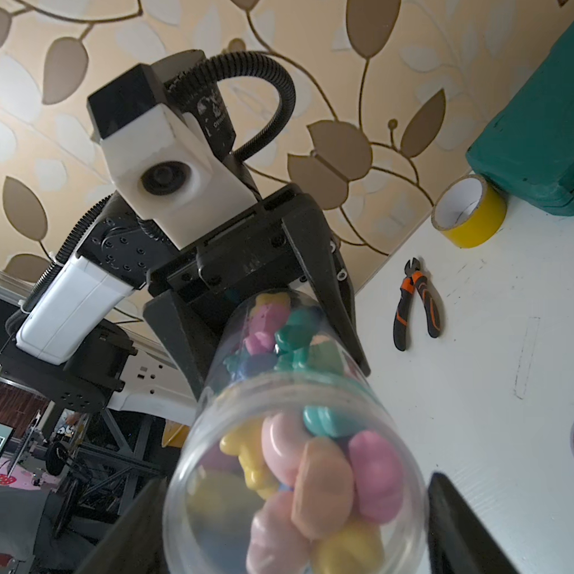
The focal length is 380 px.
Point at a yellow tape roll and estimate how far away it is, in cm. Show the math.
Position in the image: (471, 207)
Edges: (445, 190), (493, 234)
Size in pixels = √((493 - 445)² + (234 - 190)²) = 65 px
Physical size ≈ 9.7 cm
Depth = focal length × physical size / size in pixels = 380 × 9.7 / 65 = 56.7 cm
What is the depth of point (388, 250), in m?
0.763
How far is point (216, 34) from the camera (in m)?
0.562
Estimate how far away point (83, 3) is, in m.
0.537
